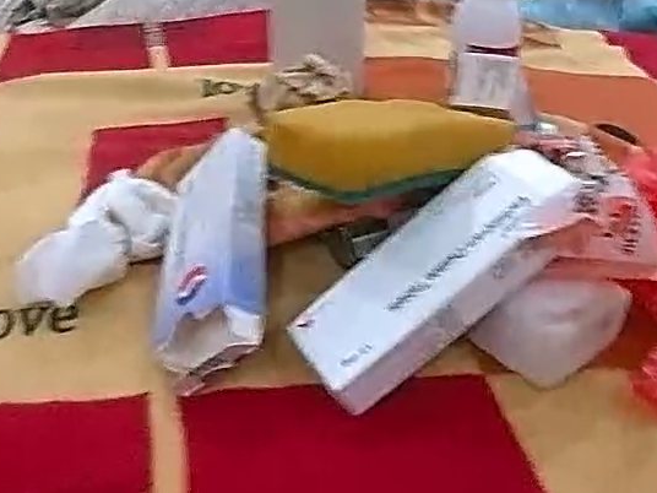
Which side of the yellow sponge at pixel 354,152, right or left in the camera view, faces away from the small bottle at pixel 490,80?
left
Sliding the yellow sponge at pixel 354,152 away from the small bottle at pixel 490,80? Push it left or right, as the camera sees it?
left
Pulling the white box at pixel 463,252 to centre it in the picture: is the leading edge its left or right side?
left
